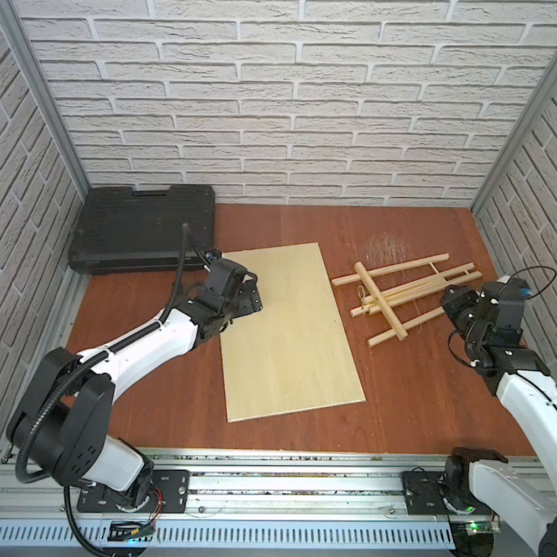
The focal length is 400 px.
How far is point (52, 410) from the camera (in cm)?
41.2
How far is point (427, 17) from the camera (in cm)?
84.6
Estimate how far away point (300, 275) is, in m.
1.070
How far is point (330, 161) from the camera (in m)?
1.152
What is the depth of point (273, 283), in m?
1.059
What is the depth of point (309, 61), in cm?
92.1
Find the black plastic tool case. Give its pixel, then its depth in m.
(121, 231), 1.073 m
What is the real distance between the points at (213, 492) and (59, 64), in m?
0.981
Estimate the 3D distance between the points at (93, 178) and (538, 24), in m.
1.172
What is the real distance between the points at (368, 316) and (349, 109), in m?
0.525
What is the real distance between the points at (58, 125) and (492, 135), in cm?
113.2
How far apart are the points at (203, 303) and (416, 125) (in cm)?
75.1
